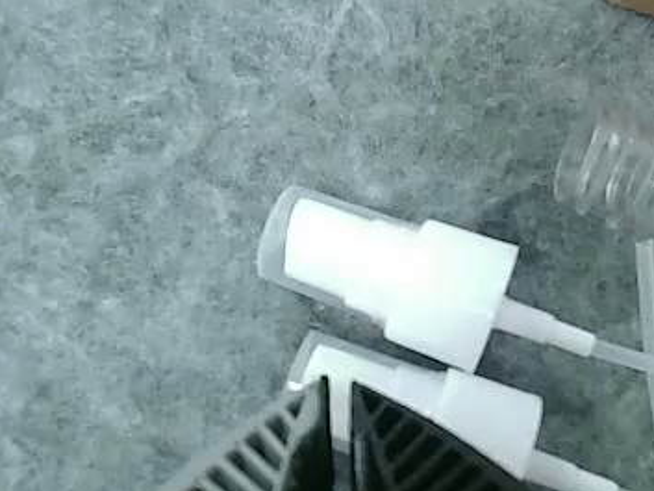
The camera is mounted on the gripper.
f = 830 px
- depth check: the point at [562, 269] beyond the point at [460, 310]? Return a boolean.
- True
- How far would I have to move to get from the point at [490, 197] to the point at [386, 123] in a straight line?
- Roughly 1 inch
- Say the depth of the point at [445, 462].
- Roughly 4 inches
- How far away does the point at [126, 134] sit from the point where this was shot?
- Roughly 6 inches
- Please report the distance between the lens and the point at [490, 197].
- Roughly 6 inches
- Determine the distance from the point at [649, 17] to the point at [562, 269].
- Roughly 2 inches
